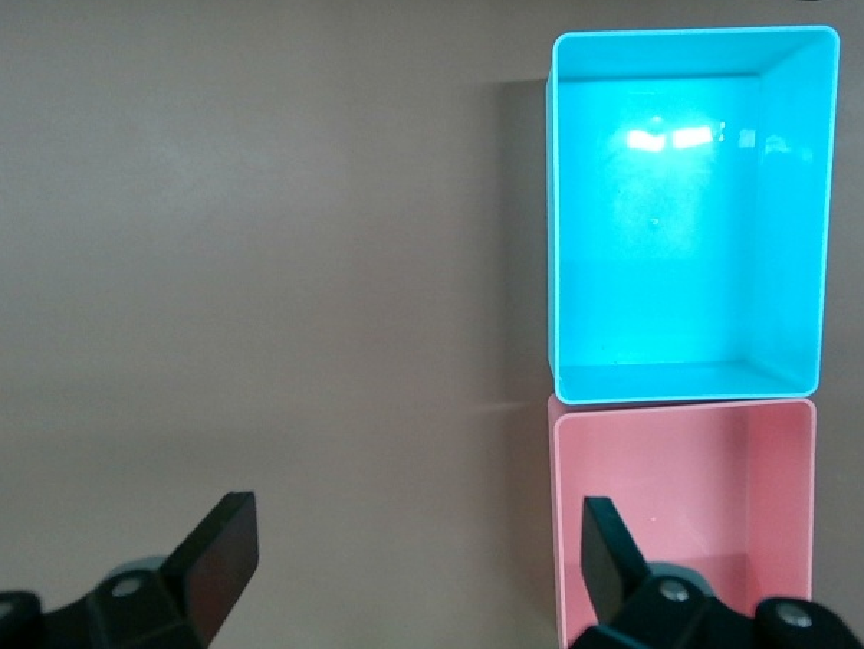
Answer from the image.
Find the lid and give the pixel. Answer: No lid visible
How far are you from the blue bin? Measure from the fingertips. Answer in millimetres. Answer: 390
